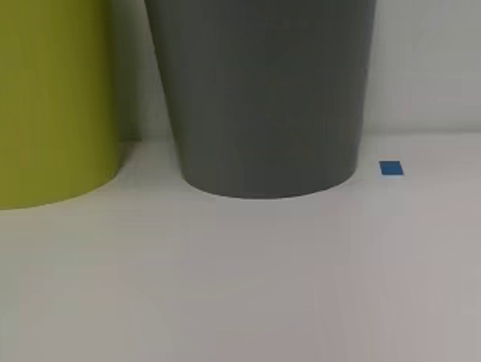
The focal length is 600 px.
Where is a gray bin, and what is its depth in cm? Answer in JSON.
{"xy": [259, 5], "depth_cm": 40.0}
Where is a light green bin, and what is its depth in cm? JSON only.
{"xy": [17, 78], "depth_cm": 43.0}
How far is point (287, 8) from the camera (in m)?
0.403
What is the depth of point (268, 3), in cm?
40.0
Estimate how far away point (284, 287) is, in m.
0.357
